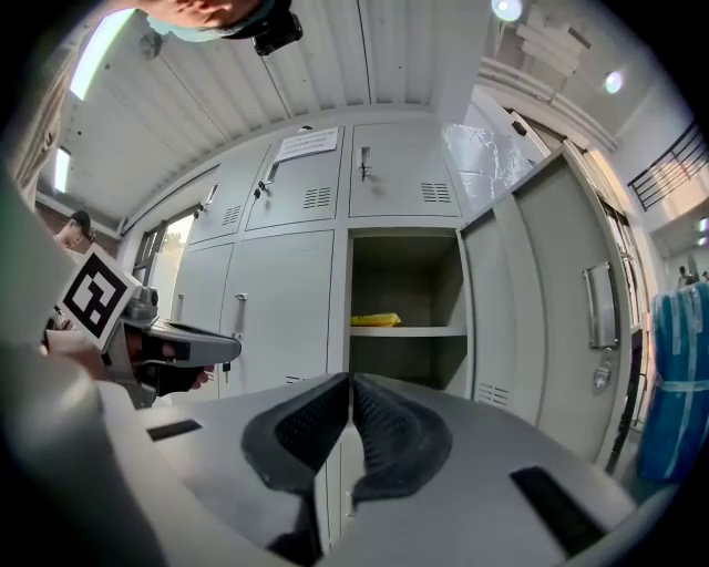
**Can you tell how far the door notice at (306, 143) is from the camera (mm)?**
about 438 millimeters

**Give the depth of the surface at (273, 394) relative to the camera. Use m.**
about 0.066 meters

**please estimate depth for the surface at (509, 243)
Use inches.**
about 7.9 inches

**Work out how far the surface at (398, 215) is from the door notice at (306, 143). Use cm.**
about 41.4 centimeters

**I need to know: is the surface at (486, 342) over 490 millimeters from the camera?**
nope

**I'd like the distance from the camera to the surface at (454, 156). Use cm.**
about 36.0 centimeters

